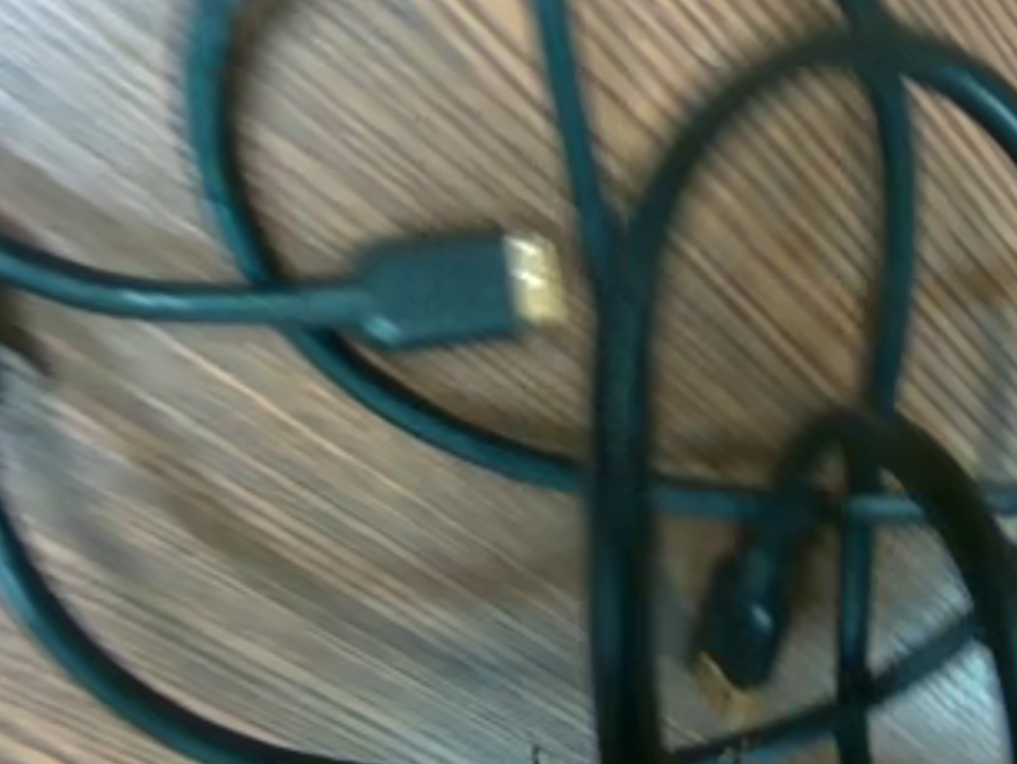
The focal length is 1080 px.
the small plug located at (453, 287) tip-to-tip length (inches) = 1.1
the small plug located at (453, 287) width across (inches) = 0.5
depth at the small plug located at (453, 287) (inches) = 5.7
